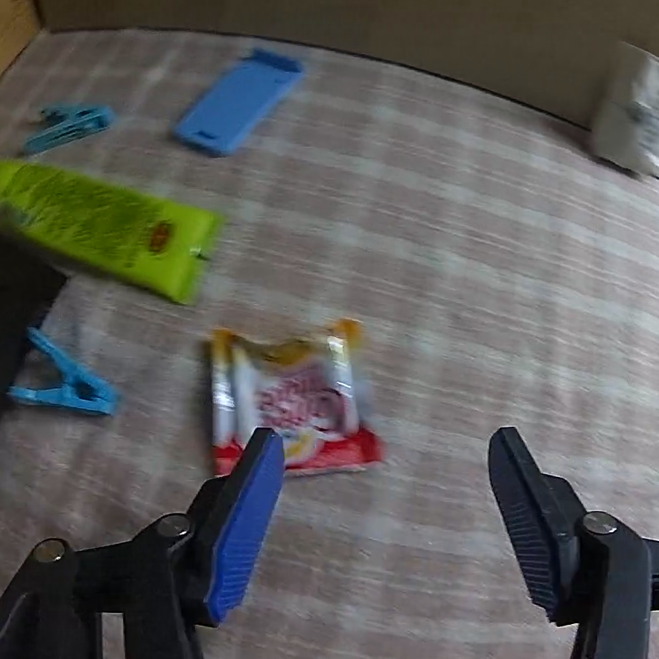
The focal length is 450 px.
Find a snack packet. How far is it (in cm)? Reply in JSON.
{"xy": [298, 385], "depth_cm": 16.8}
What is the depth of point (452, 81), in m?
0.246
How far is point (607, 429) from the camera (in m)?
0.189
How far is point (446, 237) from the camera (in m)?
0.207
